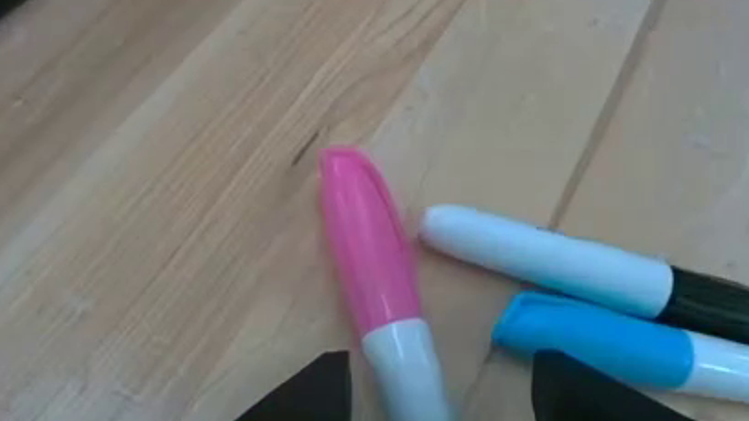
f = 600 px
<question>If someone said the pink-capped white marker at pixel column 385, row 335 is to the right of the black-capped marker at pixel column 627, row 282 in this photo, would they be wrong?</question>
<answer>yes</answer>
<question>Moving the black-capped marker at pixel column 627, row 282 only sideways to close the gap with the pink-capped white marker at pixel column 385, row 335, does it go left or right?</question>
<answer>left</answer>
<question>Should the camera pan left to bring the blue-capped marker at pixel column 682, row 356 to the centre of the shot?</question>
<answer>no</answer>
